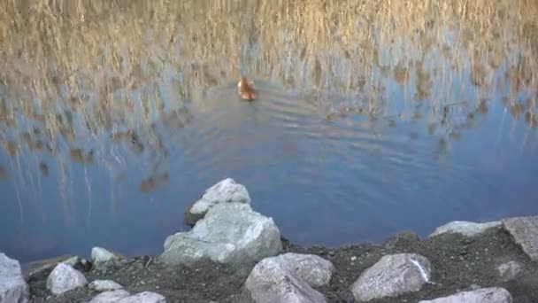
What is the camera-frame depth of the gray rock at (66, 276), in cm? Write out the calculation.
Edge pixels: (46, 281), (87, 281)
Actual size parallel to the image plane ~ 19.8 cm
Size in pixels = 87 - 46 = 41 px
Focal length ~ 880 px
Depth = focal length * actual size / size in pixels = 880 * 19.8 / 41 = 425.0 cm
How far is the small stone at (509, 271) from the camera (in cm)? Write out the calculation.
Edge pixels: (498, 274), (522, 265)
Actual size parallel to the image plane ~ 11.5 cm
Size in pixels = sqrt((522 - 498)**2 + (274 - 265)**2) = 26 px
Depth = focal length * actual size / size in pixels = 880 * 11.5 / 26 = 389.2 cm
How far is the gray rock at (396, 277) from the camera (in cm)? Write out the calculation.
Edge pixels: (351, 286), (431, 271)
Actual size parallel to the image plane ~ 36.0 cm
Size in pixels = sqrt((431 - 351)**2 + (286 - 271)**2) = 81 px
Depth = focal length * actual size / size in pixels = 880 * 36.0 / 81 = 391.1 cm
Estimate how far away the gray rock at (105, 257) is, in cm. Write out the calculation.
Edge pixels: (90, 257), (119, 257)
Actual size parallel to the image plane ~ 15.4 cm
Size in pixels = 119 - 90 = 29 px
Depth = focal length * actual size / size in pixels = 880 * 15.4 / 29 = 467.3 cm
